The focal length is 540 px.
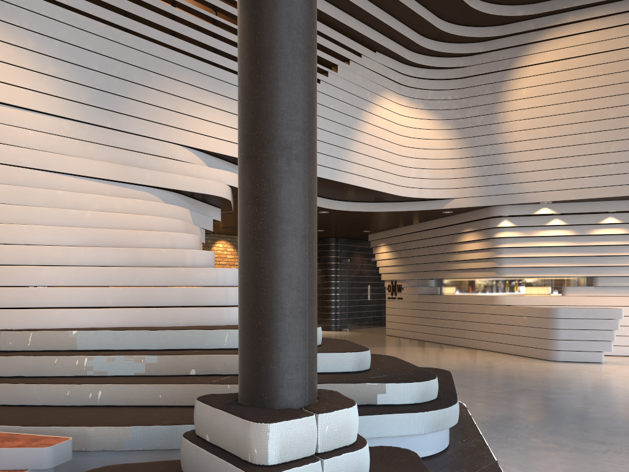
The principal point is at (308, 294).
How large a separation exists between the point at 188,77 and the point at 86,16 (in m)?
1.20

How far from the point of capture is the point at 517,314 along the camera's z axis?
9.91 meters

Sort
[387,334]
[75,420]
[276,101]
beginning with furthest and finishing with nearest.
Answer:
[387,334] > [75,420] > [276,101]

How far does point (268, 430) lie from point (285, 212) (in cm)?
94

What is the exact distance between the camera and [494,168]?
9557 millimetres

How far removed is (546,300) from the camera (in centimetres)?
1016

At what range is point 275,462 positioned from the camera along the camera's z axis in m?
2.16

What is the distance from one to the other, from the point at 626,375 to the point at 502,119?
4.71 metres

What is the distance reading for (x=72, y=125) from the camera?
526 centimetres

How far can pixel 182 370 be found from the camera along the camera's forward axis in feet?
13.9

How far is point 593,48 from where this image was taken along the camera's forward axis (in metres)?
8.77

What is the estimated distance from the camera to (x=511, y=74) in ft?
30.9

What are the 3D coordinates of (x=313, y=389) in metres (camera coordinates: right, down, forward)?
(0.02, 0.44, 2.51)

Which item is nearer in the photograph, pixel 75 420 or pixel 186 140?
pixel 75 420

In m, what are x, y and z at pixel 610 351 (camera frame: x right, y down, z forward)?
(5.51, 1.04, 9.87)

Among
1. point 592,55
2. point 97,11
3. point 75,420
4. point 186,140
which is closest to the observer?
point 75,420

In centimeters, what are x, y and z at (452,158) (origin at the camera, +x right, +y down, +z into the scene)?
(264, -249, 992)

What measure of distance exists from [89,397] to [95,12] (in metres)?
3.89

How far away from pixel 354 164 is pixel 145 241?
4.43 metres

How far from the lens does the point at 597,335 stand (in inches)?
352

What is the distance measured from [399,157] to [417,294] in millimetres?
4215

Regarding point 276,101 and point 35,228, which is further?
point 35,228

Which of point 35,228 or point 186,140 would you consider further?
point 186,140
